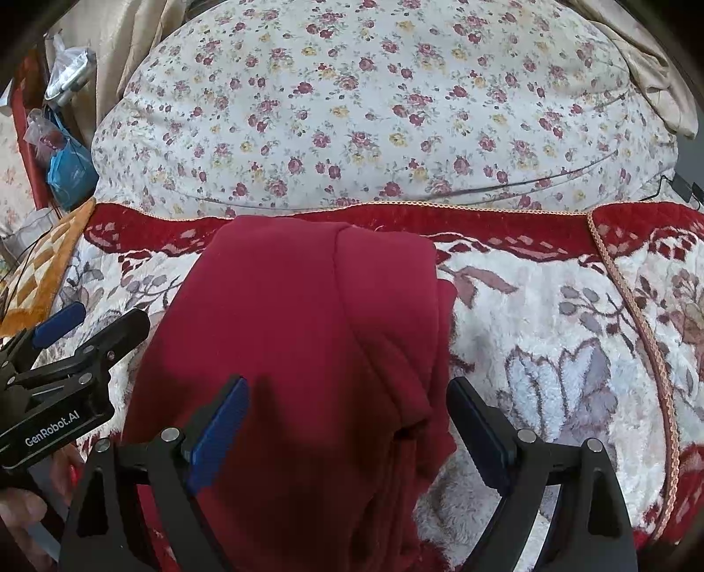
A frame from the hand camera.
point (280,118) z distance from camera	14.6in.
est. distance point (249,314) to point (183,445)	3.5in.
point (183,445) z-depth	2.5in.
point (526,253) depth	10.9in.
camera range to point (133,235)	17.0in.
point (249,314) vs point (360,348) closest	Point (360,348).
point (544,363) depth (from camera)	6.6in.
